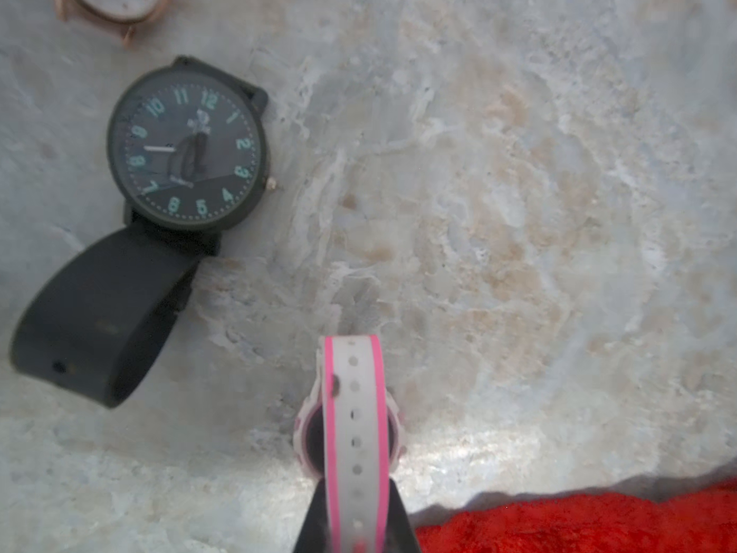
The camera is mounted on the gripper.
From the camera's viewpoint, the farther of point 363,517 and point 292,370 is point 292,370.
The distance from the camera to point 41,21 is 9.7 cm.
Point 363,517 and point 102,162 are 11.2 cm apart.
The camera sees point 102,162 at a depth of 10.1 cm.
